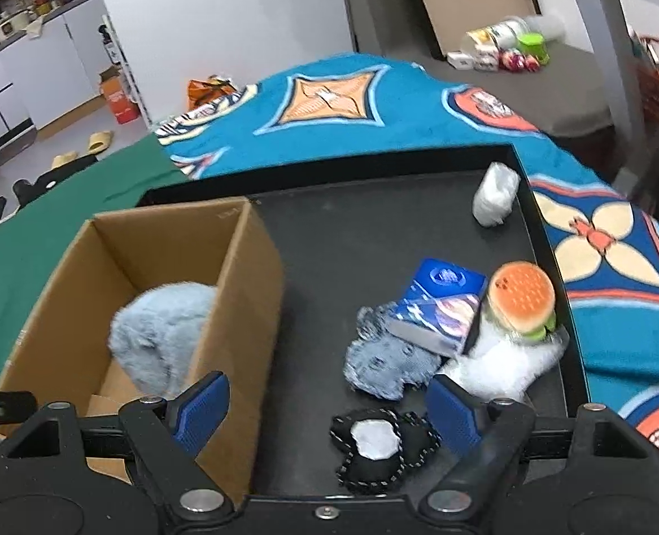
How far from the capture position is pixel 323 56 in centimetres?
163.9

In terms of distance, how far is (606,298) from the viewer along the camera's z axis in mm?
281

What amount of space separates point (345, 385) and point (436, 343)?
6.9 cm

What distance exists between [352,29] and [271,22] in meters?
0.373

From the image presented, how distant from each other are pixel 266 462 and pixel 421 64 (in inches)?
29.07

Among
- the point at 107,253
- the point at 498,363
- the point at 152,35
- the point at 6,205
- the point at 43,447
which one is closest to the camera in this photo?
the point at 43,447

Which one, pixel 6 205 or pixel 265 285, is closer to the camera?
pixel 265 285

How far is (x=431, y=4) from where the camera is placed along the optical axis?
68.4 cm

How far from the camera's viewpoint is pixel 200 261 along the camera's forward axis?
32.0cm

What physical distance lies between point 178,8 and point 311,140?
47.81 inches

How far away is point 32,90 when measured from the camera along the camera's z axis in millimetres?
2038

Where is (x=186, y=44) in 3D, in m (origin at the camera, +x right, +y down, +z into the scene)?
(-0.538, -0.847, 1.374)

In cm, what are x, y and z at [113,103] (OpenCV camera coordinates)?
(-112.6, -86.3, 187.7)

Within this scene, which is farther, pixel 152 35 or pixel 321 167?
pixel 152 35

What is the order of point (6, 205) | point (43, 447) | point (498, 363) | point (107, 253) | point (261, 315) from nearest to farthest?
point (43, 447), point (498, 363), point (261, 315), point (107, 253), point (6, 205)

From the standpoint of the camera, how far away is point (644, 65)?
1.358 feet

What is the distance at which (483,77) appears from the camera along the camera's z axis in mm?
650

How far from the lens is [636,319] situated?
0.260m

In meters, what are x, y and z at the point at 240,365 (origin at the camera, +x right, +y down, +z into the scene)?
(-0.052, 0.057, 0.237)

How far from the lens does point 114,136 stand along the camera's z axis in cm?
187.7

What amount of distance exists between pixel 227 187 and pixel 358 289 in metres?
0.203

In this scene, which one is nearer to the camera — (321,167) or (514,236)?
(514,236)

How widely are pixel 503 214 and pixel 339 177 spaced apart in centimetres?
17.1
